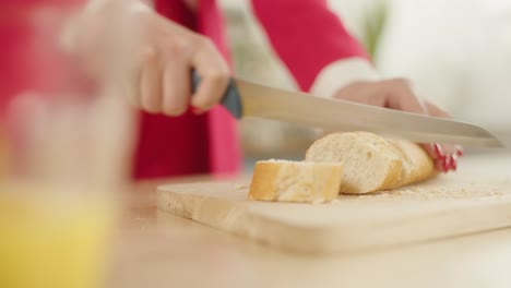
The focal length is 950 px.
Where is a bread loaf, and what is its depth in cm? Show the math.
Position in the image: (372, 160)
Endpoints: (307, 151), (434, 170)
Size in pixels = √((434 - 307)² + (170 - 151)²) = 128 px
Actual size ≈ 9.3 cm
Distance = focal length × actual size / size in pixels = 950 × 9.3 / 128 = 69.0 cm
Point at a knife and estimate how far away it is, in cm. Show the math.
Position in the image: (347, 116)
Endpoints: (194, 87), (502, 144)
Size in pixels = √((502 - 194)² + (144 - 87)²) = 313 px
Actual size ≈ 23.7 cm
Distance = focal length × actual size / size in pixels = 950 × 23.7 / 313 = 71.9 cm
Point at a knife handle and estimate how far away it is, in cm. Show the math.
Position in the image: (227, 97)
Endpoints: (192, 74), (242, 110)
Size in pixels = √((242 - 192)² + (110 - 74)²) = 62 px
Actual size ≈ 4.7 cm
Distance = focal length × actual size / size in pixels = 950 × 4.7 / 62 = 72.0 cm
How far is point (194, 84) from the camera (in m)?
0.751
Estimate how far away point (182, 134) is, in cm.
99.5
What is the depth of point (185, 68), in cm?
75.5
